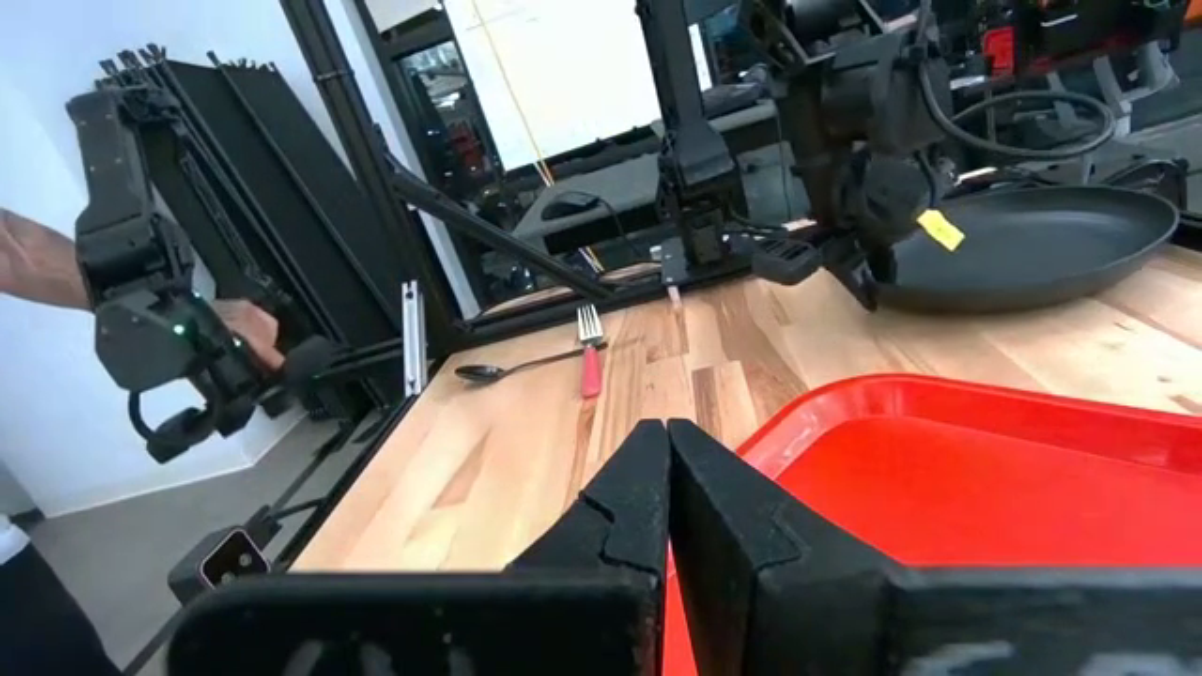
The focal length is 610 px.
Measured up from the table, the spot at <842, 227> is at 4 in.
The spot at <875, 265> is 2 in above the table.
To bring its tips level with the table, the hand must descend 7 in.
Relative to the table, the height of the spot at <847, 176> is 5 in.
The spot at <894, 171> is 5 in above the table.
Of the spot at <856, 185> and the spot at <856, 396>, the spot at <856, 396> is lower.
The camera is 10 in above the table.
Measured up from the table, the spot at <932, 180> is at 5 in.
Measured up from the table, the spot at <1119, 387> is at 0 in.
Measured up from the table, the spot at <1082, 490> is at 0 in.
